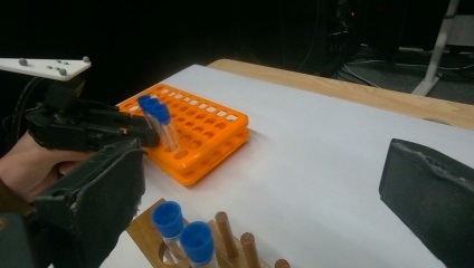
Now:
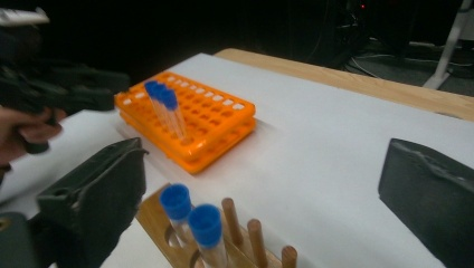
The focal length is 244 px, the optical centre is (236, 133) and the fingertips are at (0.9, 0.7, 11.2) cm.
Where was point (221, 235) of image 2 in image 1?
[213, 252]
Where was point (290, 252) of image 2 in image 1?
[283, 266]
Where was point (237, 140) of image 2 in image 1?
[231, 151]
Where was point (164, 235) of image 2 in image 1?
[158, 251]
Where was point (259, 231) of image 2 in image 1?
[253, 245]
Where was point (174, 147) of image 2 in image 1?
[169, 161]
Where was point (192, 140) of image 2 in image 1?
[186, 152]
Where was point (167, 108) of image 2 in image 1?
[160, 122]
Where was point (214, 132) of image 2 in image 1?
[208, 144]
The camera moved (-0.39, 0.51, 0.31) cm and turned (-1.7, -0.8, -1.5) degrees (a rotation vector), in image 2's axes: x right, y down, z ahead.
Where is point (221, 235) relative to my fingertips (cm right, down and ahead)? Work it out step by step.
Match in image 1: (213, 252)
Lens distortion: small
Without the rotation = (213, 252) rotated by (1.7, 0.8, 1.5) degrees = (214, 242)
Parallax in x = 214 - 221 = -7 px, too small to triangulate
Estimated depth: about 12.4 cm
Right of the camera = (x - centre x) * depth / focal length = (221 - 236) * 12.4 / 244 = -0.8 cm
Down from the camera = (y - centre y) * depth / focal length = (235 - 133) * 12.4 / 244 = 5.2 cm
Offset = (right, down, depth) - fingertips = (-0.8, 5.2, 12.4) - (0.9, 0.7, 11.2) = (-1.7, 4.5, 1.2) cm
Between the fingers? no
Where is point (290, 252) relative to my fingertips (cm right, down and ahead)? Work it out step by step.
Match in image 1: (283, 266)
Lens distortion: small
Without the rotation = (283, 266) rotated by (1.7, 0.8, 1.5) degrees = (282, 258)
Parallax in x = 282 - 290 = -8 px, too small to triangulate
Estimated depth: about 14.9 cm
Right of the camera = (x - centre x) * depth / focal length = (290 - 236) * 14.9 / 244 = 3.3 cm
Down from the camera = (y - centre y) * depth / focal length = (252 - 133) * 14.9 / 244 = 7.3 cm
Offset = (right, down, depth) - fingertips = (3.3, 7.3, 14.9) - (0.9, 0.7, 11.2) = (2.4, 6.6, 3.7) cm
Between the fingers? no
